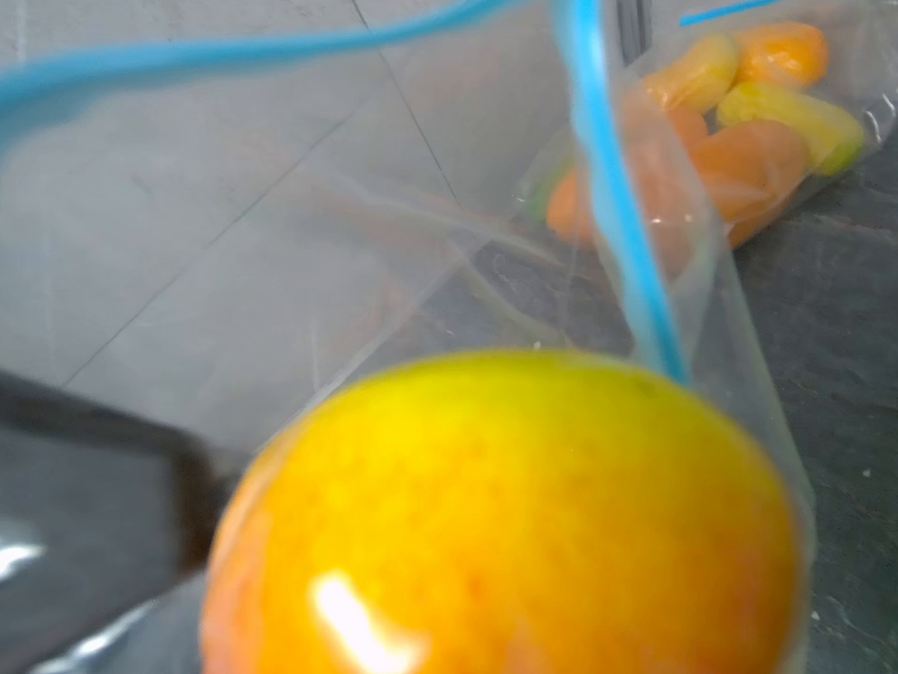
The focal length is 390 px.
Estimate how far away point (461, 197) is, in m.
0.49
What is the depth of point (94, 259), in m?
0.35
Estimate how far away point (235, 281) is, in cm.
41.6
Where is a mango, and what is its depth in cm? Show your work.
Position in the image: (830, 129)
Endpoints: (729, 92), (858, 154)
Size in pixels = √((858 − 729)² + (154 − 92)²) = 143 px
True size ≈ 10.7 cm
Distance = focal length × true size ÷ size in pixels = 390 × 10.7 ÷ 143 = 29.2 cm
